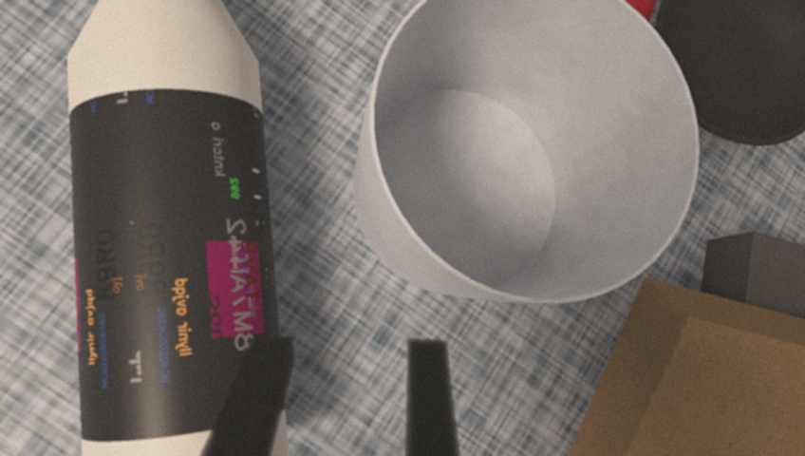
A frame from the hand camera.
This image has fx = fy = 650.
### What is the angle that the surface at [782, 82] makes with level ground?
34 deg

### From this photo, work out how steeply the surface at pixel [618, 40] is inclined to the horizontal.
87 deg

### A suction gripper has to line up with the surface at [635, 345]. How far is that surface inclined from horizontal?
90 deg

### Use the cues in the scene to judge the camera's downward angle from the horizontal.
76 deg

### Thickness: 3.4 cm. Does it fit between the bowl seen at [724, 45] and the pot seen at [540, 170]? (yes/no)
yes

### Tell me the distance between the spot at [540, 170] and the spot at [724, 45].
11.9 cm

